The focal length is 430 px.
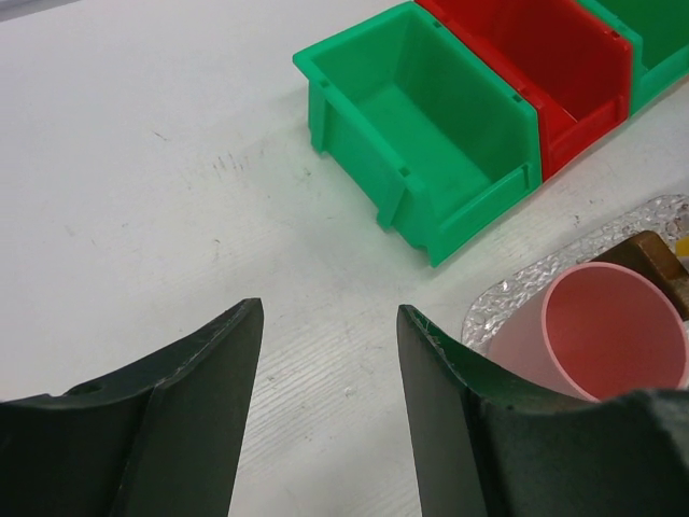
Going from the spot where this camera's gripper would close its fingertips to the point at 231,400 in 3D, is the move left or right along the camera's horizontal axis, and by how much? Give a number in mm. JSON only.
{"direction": "left", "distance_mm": 25}

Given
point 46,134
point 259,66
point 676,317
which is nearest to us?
point 676,317

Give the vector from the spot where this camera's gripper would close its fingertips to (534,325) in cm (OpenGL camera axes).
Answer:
(10.5, -1.5, -7.0)

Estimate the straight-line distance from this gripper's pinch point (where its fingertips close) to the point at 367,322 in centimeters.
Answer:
17.3

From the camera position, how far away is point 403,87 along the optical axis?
1.306ft

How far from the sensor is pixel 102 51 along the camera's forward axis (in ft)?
1.290

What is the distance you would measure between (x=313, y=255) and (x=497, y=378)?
0.853 ft

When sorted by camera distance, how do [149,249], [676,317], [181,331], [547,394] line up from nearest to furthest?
[547,394]
[676,317]
[181,331]
[149,249]

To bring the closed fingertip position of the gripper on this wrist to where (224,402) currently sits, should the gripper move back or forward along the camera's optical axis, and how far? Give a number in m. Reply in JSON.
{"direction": "back", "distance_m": 0.042}

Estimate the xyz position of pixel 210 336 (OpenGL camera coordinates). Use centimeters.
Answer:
(-3.3, -1.9, -10.7)

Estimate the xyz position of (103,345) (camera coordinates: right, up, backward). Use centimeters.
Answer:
(-16.9, -5.8, -29.7)

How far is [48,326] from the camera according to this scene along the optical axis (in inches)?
11.75

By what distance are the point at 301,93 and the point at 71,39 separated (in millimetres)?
224

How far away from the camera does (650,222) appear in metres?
0.369

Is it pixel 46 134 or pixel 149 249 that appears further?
pixel 46 134

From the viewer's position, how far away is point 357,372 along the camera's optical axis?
0.304 m

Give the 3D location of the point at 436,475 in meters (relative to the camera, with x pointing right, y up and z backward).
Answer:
(0.020, -0.044, -0.088)

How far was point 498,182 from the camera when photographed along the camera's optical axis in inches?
12.69

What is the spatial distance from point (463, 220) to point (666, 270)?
12.8 cm

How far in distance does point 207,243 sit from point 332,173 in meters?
0.120

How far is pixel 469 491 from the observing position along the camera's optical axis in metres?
0.068

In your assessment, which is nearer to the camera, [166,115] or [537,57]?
[166,115]

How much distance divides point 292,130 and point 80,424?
1.168 ft

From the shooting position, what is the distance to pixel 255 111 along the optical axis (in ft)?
1.255

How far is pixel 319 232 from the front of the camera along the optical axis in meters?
0.343

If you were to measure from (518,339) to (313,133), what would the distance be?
228mm
